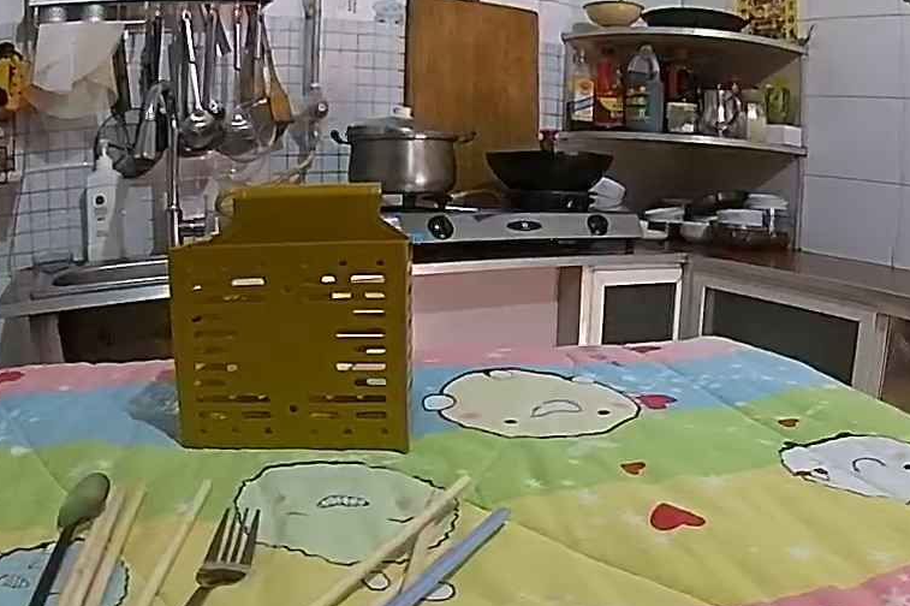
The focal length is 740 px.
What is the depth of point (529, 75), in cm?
207.6
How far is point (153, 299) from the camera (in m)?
1.23
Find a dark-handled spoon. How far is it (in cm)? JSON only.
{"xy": [51, 575], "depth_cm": 29.2}
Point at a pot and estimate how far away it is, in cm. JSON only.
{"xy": [411, 160], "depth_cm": 154.9}
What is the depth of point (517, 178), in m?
1.77
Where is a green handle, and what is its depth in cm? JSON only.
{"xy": [85, 500], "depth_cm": 34.9}
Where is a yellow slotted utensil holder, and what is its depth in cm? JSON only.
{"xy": [291, 322], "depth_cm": 44.6}
